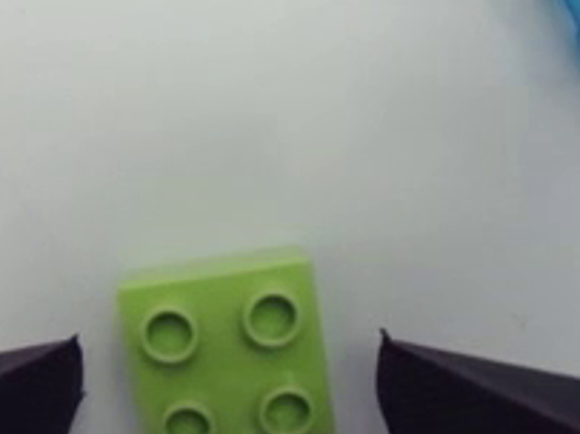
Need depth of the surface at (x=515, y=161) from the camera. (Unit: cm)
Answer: 12.5 centimeters
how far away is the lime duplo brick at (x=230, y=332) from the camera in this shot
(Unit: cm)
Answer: 10.1 centimeters
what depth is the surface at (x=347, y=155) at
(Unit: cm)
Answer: 12.1 centimeters
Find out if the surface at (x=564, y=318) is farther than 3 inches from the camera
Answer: yep
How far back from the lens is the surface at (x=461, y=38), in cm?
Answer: 12.2 centimeters
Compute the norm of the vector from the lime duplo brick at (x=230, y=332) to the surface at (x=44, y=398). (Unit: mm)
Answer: 31 millimeters
